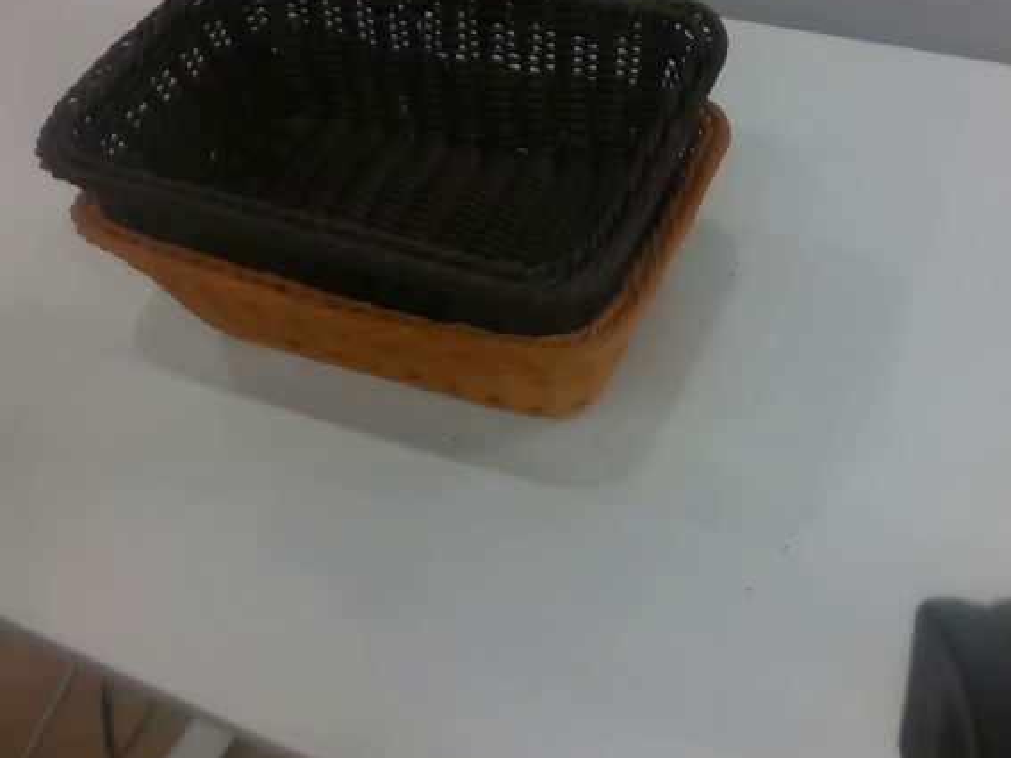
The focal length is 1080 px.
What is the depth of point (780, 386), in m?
0.548
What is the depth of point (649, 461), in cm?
52.3
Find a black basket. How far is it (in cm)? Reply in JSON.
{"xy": [410, 129], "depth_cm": 66.0}
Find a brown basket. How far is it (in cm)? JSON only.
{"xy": [428, 350], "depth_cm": 49.6}
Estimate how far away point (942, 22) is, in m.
0.793
